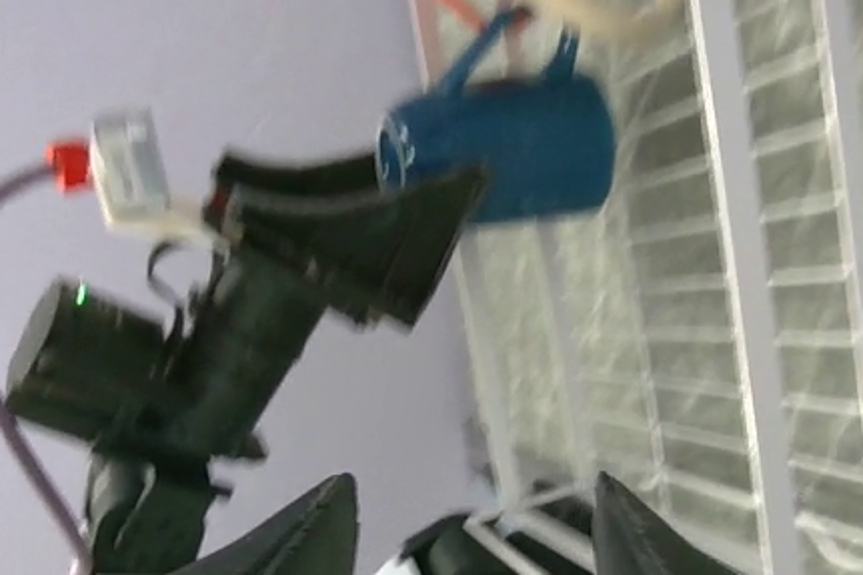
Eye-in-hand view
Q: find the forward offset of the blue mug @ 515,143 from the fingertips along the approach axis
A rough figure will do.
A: 27 cm more.
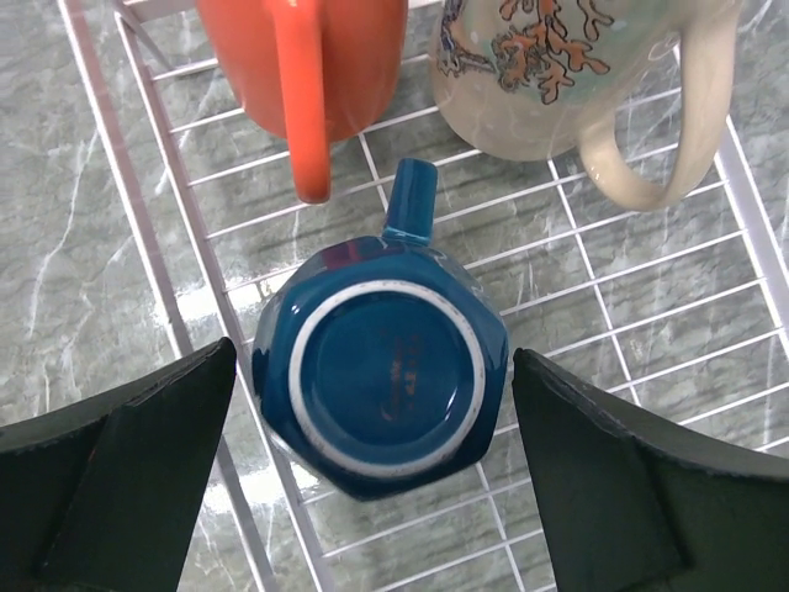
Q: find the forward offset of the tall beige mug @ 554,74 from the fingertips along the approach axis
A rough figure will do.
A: 8 cm more.
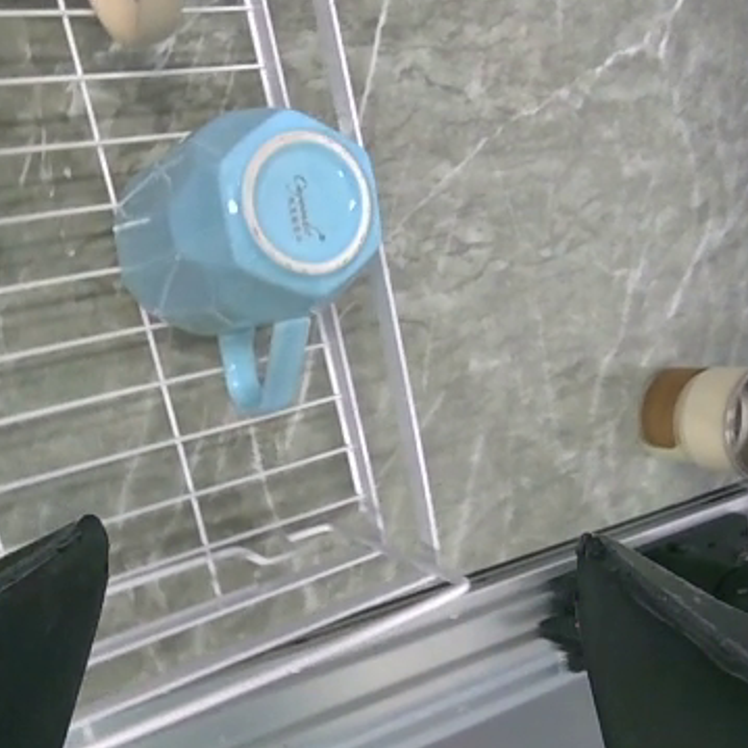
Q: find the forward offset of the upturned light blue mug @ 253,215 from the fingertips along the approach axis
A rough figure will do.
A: 14 cm more.
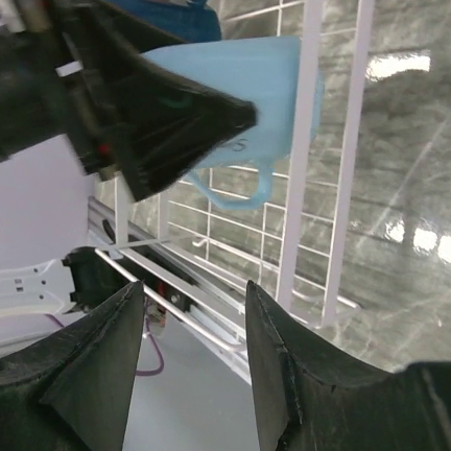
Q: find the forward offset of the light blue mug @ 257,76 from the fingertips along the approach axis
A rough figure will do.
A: 14 cm more.
